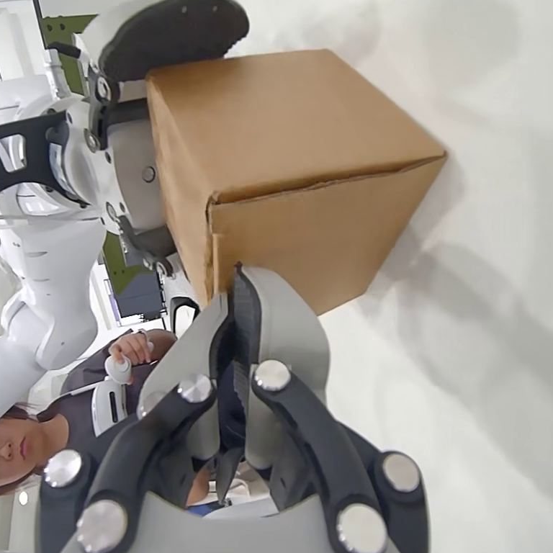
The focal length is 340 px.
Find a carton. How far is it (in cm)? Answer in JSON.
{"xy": [293, 162], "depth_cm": 10.4}
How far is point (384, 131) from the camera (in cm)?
11.4
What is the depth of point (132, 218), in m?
0.182
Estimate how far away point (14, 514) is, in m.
3.878
